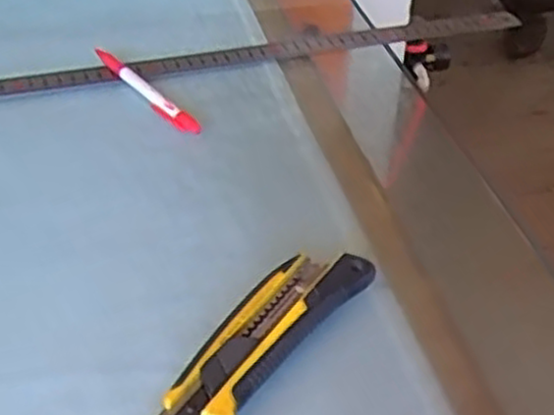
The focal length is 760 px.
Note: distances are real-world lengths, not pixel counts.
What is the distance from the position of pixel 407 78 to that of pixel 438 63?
0.072 meters

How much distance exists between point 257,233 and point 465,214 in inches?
70.71

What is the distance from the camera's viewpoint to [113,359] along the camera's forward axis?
1.273 ft

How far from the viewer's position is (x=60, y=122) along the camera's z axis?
54.8 centimetres

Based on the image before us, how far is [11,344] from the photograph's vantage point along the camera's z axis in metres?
0.395

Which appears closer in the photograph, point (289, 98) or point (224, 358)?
point (224, 358)

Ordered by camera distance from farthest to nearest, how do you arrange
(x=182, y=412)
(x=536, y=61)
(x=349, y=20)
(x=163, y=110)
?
(x=536, y=61), (x=349, y=20), (x=163, y=110), (x=182, y=412)

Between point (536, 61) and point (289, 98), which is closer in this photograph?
point (289, 98)

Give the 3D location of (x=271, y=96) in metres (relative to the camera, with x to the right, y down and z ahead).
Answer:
(-0.004, -0.083, 0.571)

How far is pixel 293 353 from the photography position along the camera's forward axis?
371mm

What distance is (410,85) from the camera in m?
1.082

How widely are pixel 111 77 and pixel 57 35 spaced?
22.4 cm

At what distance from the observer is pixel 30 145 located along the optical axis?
0.526 meters

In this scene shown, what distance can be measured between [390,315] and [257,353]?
3.37 inches

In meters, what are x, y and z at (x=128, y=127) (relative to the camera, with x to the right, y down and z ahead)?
(-0.103, -0.056, 0.537)

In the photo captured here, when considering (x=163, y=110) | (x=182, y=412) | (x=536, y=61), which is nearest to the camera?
(x=182, y=412)

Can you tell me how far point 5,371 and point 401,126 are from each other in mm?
829

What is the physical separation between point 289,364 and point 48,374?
11.9cm

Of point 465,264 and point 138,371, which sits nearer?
point 138,371

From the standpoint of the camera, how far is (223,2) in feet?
2.846

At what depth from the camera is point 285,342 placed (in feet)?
1.211

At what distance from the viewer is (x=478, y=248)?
212.4cm

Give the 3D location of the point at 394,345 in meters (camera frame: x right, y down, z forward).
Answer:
(0.061, 0.072, 0.390)
